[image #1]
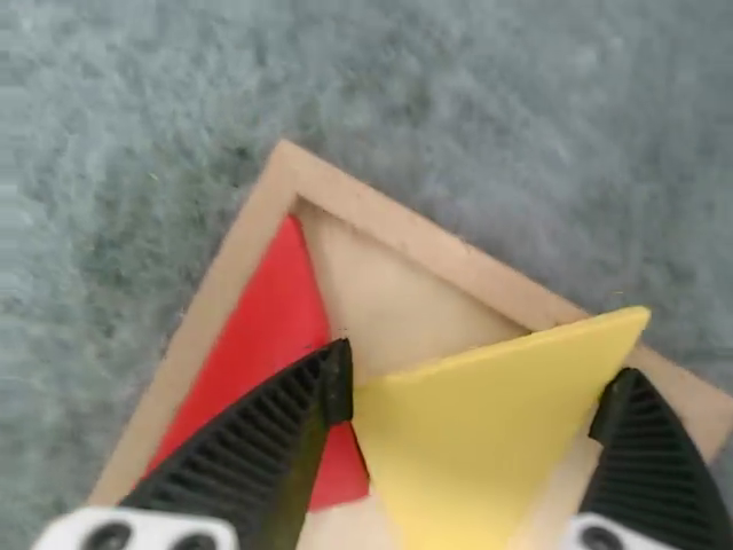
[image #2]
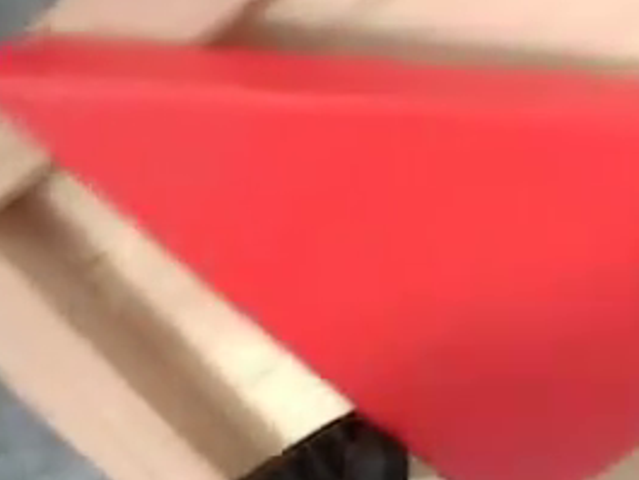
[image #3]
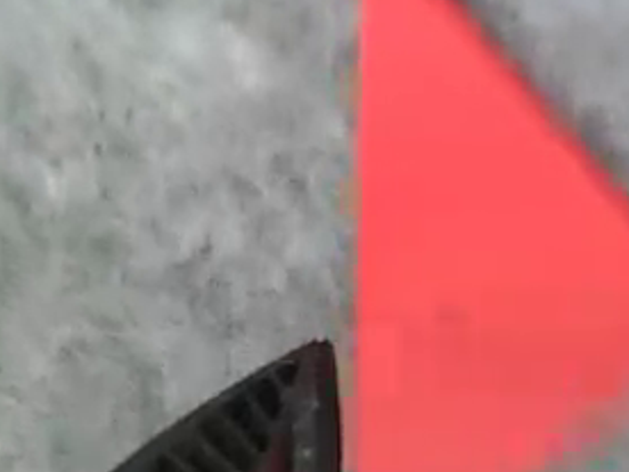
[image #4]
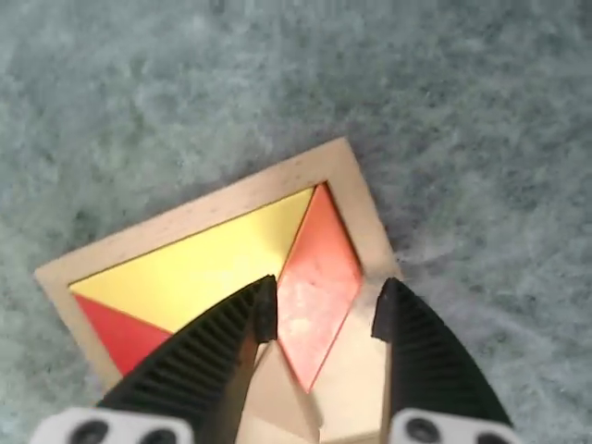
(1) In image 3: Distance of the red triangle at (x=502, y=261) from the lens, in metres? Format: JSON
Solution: {"value_m": 0.134}
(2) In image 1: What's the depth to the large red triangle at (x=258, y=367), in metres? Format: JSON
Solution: {"value_m": 0.126}
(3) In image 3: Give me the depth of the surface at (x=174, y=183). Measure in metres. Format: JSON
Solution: {"value_m": 0.145}
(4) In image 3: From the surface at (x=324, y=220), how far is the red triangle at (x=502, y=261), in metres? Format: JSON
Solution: {"value_m": 0.025}
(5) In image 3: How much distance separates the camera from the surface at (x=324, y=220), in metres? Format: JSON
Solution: {"value_m": 0.142}
